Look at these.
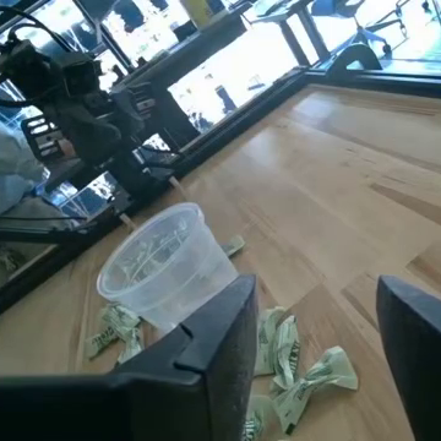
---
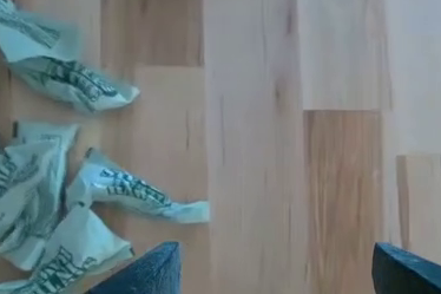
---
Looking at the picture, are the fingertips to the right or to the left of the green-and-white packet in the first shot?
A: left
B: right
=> A
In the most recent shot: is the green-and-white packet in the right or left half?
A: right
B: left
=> B
